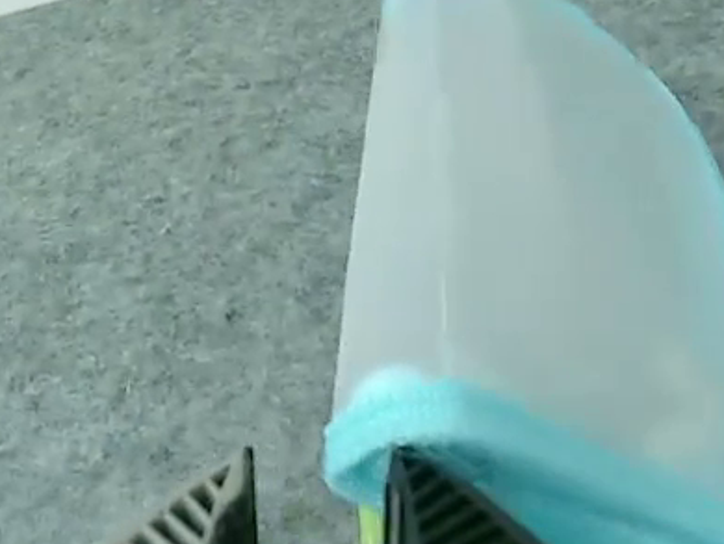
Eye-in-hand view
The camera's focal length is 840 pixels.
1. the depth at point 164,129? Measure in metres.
roughly 0.311 m
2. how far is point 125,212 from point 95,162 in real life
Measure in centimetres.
roughly 2.9 cm
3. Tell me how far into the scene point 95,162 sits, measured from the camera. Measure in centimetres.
roughly 30.6 cm
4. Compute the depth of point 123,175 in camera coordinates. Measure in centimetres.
roughly 30.1 cm
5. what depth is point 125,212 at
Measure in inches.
roughly 11.4 in
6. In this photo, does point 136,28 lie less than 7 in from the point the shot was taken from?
no
